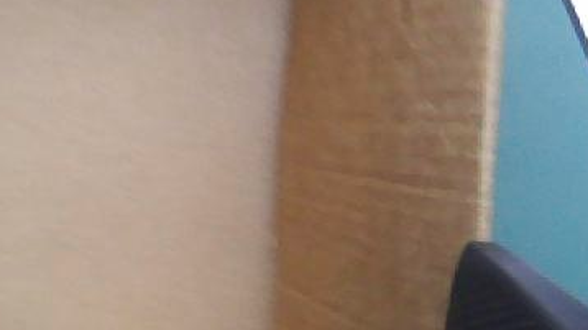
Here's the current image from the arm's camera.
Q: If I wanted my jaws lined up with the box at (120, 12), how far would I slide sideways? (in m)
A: For the box at (120, 12): 0.02 m left.
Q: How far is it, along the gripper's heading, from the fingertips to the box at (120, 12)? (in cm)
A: About 17 cm, forward only.
